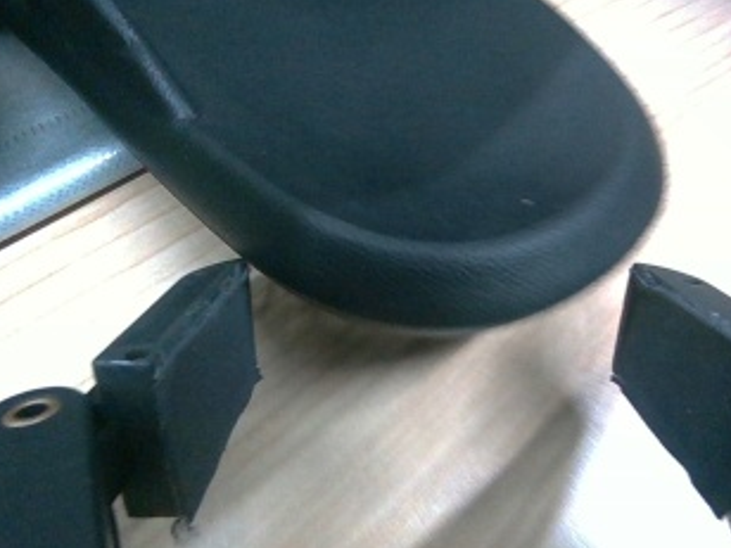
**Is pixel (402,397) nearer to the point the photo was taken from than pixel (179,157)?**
No

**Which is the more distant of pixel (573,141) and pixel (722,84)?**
Pixel (722,84) is the farther one.

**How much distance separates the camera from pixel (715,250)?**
That's 0.126 m.

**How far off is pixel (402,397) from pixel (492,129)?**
They're about 0.058 m apart.

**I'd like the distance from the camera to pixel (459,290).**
Its depth is about 0.084 m.

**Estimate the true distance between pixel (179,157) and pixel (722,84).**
About 0.165 m apart.

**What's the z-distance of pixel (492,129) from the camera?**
Roughly 0.101 m from the viewpoint.

